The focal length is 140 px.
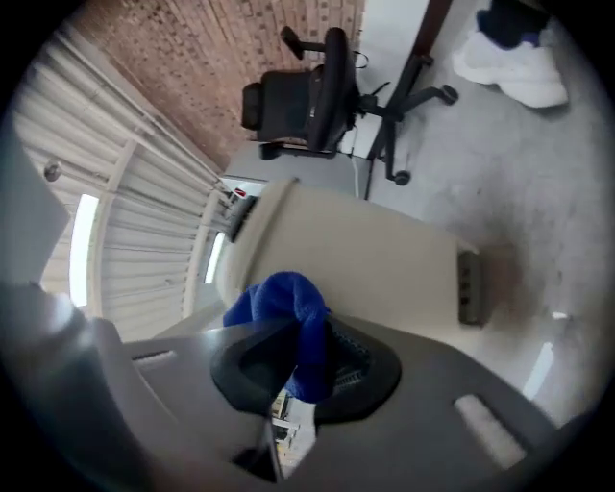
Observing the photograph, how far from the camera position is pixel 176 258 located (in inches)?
84.99

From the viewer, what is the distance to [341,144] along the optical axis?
1194mm

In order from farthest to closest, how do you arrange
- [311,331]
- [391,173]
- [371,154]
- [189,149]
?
[189,149], [371,154], [391,173], [311,331]

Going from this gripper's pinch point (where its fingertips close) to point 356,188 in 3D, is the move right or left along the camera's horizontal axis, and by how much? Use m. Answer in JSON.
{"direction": "right", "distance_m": 0.402}

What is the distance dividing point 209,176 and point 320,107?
2.563m

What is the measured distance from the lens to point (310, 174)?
125.1cm

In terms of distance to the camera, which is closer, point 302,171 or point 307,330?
point 307,330

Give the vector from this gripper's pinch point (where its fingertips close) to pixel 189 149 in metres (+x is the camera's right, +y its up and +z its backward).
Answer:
(-1.763, 1.411, -1.422)

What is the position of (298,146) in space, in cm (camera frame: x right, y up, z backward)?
(-13.1, 98.0, -132.4)

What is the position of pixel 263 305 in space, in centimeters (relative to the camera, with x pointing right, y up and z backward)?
(-3.5, -4.7, -10.0)

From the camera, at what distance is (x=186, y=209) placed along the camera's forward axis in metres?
2.197

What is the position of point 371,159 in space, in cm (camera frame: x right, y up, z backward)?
(59.8, 81.9, -126.9)

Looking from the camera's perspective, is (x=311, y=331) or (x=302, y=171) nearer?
(x=311, y=331)

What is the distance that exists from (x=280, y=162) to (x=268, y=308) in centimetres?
147.1

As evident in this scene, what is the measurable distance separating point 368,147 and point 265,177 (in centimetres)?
98.5

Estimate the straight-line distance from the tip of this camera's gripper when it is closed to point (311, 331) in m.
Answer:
0.022

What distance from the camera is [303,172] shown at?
1.258 metres

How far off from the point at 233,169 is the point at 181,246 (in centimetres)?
210.1

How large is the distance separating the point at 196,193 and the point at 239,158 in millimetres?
1733

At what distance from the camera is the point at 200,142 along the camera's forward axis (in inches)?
60.07

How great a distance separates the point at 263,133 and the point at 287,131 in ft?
0.718

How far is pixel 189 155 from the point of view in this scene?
155.9cm

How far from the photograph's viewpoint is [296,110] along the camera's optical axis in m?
0.712

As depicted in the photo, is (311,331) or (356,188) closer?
(311,331)

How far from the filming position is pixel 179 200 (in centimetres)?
196.7

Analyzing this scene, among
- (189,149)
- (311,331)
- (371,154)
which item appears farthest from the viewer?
(189,149)
